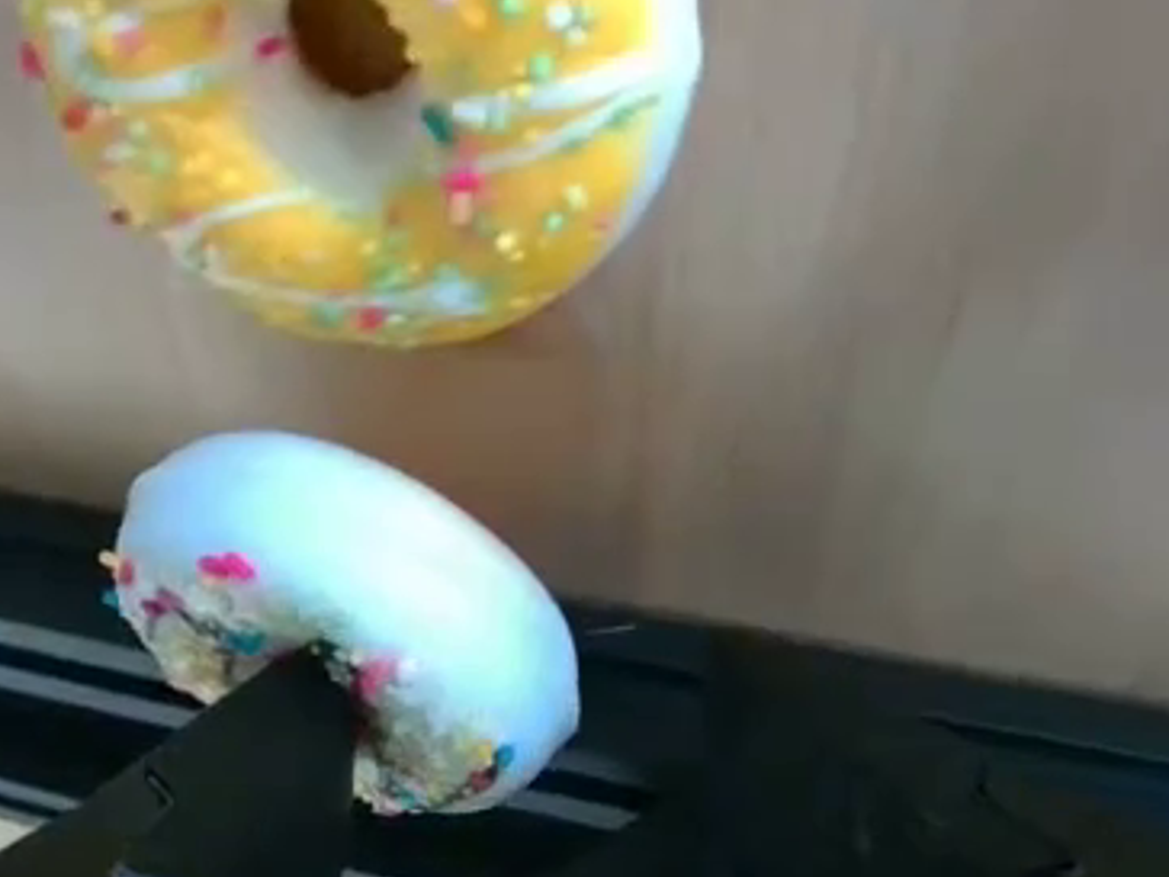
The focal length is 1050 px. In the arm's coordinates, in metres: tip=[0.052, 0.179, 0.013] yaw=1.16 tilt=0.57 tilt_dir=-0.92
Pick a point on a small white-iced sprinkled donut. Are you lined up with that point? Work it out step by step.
Small white-iced sprinkled donut: at (345, 618)
Spot straight below the gripper: (549, 691)
Offset right in the picture ≈ -0.019 m
Offset up in the picture ≈ 0.014 m
Picture right, in the arm's axes = (cos(yaw), sin(yaw)) = (cos(1.16), sin(1.16)) = (0.399, 0.917)
Picture up, in the arm's axes = (-sin(yaw), cos(yaw)) = (-0.917, 0.399)
Move = offset right × picture right + offset up × picture up = -0.019 × (0.399, 0.917) + 0.014 × (-0.917, 0.399) = (-0.020, -0.012) m
New position = tip + move = (0.052, 0.179) + (-0.020, -0.012) = (0.032, 0.167) m
Length of the move = √((-0.020)² + (-0.012)²) = 0.023 m
Lined up (within 0.02 m)? 0.023 ≥ 0.02, so no
